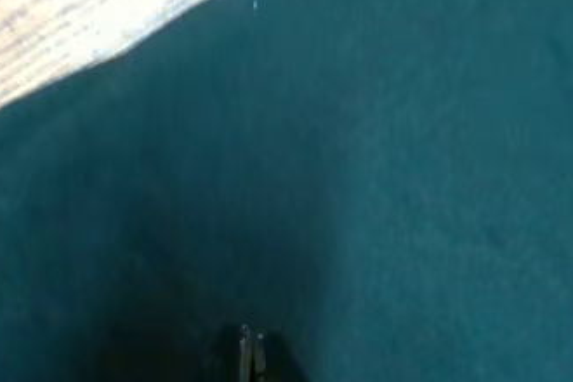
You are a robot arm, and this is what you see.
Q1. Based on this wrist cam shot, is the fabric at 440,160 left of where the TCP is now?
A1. no

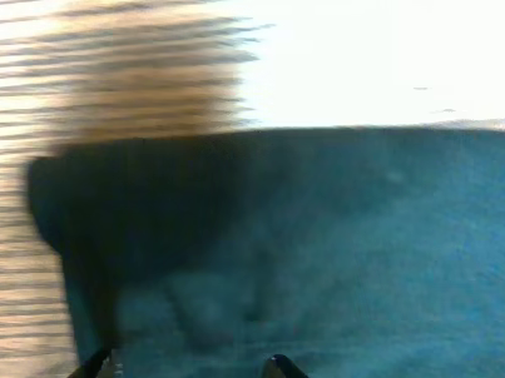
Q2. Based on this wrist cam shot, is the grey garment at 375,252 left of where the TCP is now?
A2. no

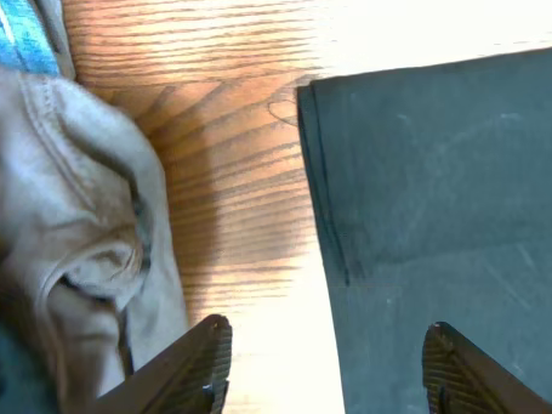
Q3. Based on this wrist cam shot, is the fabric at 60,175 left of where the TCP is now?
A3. yes

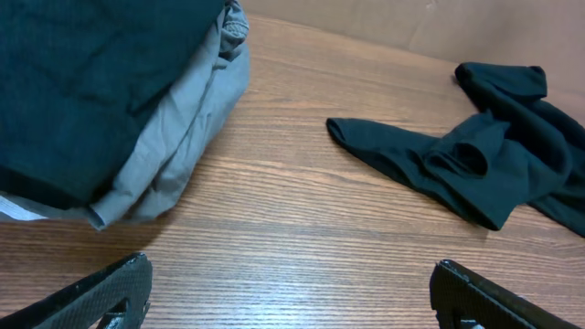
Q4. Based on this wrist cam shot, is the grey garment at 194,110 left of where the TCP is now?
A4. yes

